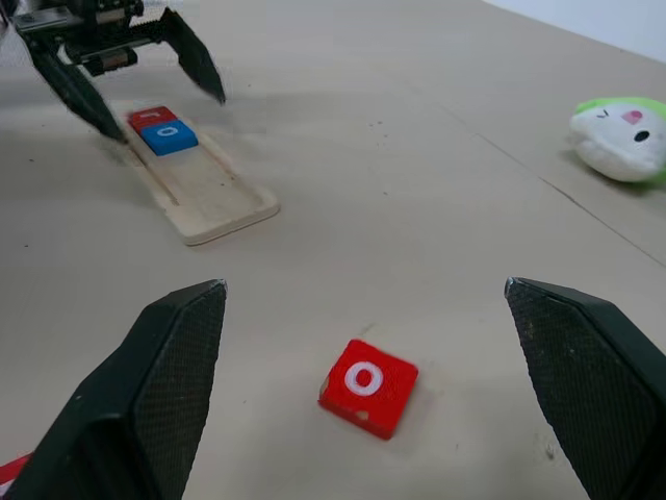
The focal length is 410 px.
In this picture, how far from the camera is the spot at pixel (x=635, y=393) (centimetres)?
6.1 centimetres from the camera.
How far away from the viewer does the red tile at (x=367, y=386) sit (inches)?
It's roughly 6.1 inches from the lens.
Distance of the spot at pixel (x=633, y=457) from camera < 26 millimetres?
no
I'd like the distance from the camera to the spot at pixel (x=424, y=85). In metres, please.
Roughly 0.402 metres from the viewpoint.
